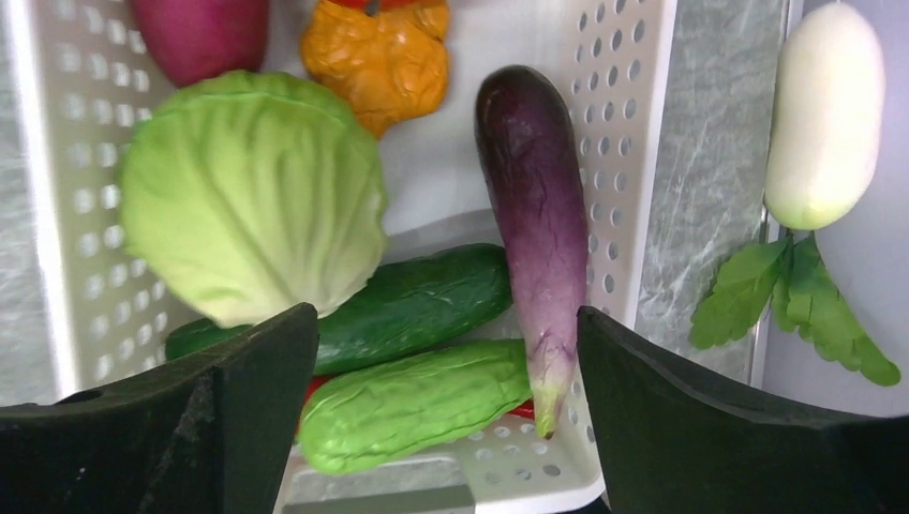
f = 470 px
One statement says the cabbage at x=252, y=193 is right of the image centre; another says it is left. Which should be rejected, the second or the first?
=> the first
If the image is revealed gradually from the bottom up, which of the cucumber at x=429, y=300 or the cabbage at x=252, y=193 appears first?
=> the cucumber
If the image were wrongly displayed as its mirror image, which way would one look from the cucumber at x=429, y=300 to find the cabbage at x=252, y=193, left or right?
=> right
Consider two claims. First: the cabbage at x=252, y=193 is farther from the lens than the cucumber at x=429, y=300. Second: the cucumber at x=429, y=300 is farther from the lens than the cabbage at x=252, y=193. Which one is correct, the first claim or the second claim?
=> the second claim
